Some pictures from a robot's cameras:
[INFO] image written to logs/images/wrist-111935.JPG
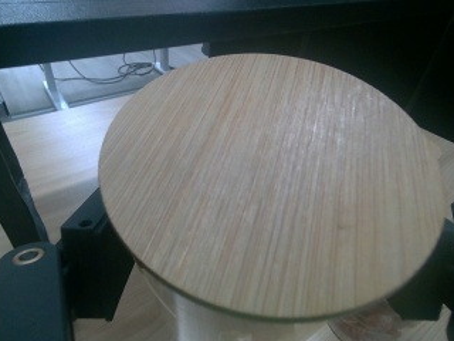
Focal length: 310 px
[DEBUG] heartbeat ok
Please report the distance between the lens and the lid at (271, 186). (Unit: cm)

7.0cm.

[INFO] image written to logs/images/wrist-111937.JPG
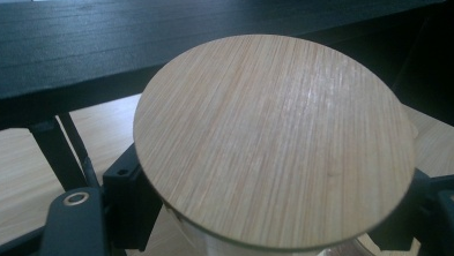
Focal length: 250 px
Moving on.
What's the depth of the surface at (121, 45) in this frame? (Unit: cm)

15.9cm.

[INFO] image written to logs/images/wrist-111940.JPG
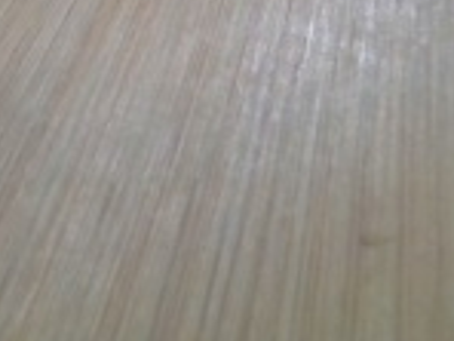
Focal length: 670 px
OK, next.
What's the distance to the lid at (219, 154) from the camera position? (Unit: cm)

7.2cm.

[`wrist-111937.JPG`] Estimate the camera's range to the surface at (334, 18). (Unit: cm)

23.0cm.

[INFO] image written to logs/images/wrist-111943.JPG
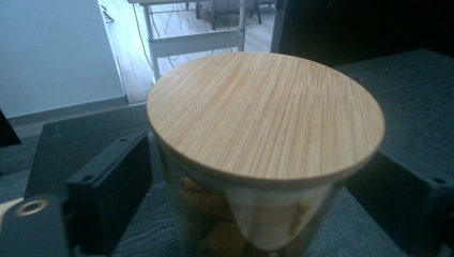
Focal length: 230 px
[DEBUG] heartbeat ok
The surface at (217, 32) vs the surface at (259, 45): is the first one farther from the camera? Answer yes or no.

No.

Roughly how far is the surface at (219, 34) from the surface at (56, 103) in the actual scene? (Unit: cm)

120.4cm.

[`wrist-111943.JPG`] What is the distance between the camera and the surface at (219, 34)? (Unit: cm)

173.6cm.

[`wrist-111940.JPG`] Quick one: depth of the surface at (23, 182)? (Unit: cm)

6.6cm.

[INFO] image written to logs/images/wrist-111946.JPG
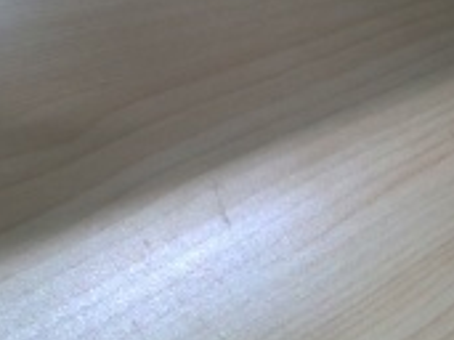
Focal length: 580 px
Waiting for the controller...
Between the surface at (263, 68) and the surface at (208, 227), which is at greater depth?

The surface at (263, 68).

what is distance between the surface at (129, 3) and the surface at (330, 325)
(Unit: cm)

13.7cm.

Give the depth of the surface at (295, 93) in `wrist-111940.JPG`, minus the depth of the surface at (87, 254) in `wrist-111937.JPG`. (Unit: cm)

2.5cm.

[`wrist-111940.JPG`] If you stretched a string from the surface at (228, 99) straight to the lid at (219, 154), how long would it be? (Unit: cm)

0.8cm.

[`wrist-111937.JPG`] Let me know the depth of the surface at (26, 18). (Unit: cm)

19.3cm.

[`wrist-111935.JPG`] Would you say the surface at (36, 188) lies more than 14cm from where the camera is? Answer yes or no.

Yes.

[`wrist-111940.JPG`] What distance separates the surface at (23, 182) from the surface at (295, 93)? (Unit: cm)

3.3cm.

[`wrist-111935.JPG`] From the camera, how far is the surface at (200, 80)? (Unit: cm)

9.9cm.

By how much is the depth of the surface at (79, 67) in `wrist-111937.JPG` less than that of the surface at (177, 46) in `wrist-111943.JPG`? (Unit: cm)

153.3cm.

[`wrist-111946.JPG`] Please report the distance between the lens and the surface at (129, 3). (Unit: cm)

21.8cm.

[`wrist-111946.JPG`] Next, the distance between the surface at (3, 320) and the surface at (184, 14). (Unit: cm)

13.5cm.

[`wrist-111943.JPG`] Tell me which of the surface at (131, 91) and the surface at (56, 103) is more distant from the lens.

The surface at (131, 91).

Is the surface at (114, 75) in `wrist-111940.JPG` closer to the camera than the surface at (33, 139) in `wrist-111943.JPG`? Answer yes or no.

Yes.

